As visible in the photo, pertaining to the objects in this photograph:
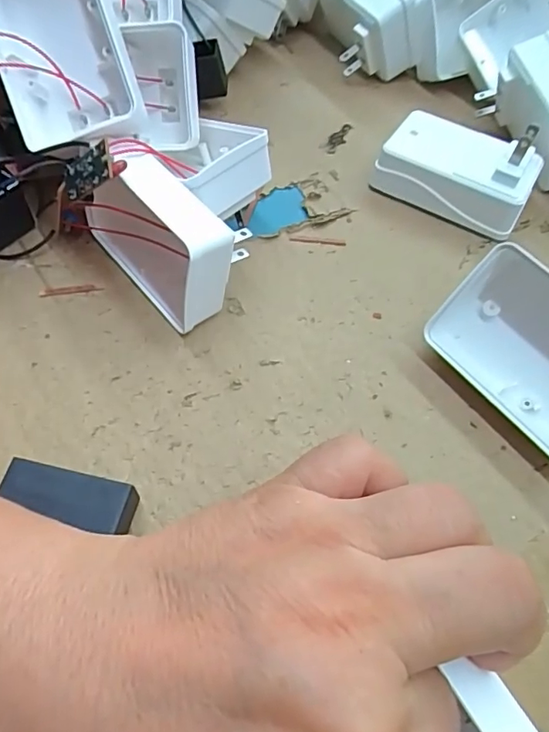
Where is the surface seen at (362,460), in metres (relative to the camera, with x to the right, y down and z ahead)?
(0.023, 0.025, 0.135)

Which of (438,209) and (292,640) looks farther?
(438,209)

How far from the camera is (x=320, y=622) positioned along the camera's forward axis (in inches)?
4.06

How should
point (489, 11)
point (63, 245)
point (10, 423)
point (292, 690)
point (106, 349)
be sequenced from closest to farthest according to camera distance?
point (292, 690) → point (10, 423) → point (106, 349) → point (63, 245) → point (489, 11)

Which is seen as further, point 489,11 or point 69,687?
point 489,11

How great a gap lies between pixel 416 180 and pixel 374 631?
0.860 ft

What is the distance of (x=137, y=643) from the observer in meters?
0.11

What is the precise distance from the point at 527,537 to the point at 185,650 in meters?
0.16

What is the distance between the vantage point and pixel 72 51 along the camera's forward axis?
0.25 metres

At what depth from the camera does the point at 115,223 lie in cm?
25.0

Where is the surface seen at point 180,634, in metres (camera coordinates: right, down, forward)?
(-0.020, 0.057, 0.106)

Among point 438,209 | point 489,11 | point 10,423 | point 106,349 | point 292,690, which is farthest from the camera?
point 489,11

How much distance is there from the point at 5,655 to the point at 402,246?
0.860 ft

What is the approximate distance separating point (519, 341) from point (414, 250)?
0.267 feet

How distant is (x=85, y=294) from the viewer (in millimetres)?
258

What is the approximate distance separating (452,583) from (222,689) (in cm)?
5.2

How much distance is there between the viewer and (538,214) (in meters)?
0.31

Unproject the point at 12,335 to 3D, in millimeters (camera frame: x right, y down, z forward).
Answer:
(-126, -15, 242)

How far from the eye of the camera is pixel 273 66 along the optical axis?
38.8 cm

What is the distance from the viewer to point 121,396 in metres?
0.23

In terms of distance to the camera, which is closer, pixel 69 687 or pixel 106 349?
pixel 69 687

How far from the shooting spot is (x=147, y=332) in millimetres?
248

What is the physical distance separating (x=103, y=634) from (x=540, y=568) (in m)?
0.17
